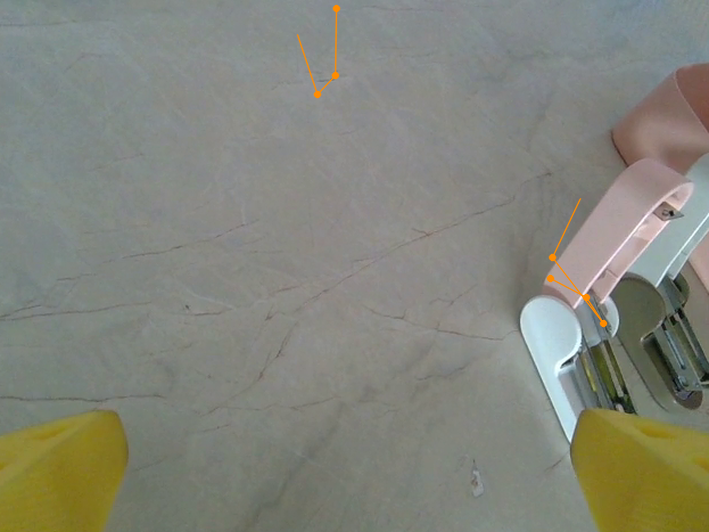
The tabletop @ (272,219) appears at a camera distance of 16cm.
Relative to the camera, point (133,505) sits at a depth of 11cm.
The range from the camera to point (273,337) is 14cm.
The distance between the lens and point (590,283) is 16cm.
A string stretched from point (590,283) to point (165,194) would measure 15cm.
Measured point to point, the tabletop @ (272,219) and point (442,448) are 10cm apart.
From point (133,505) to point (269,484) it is 3cm.
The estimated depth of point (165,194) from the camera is 14cm.
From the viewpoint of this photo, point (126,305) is 13cm away.
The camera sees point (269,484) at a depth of 12cm.
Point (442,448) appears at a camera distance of 15cm.
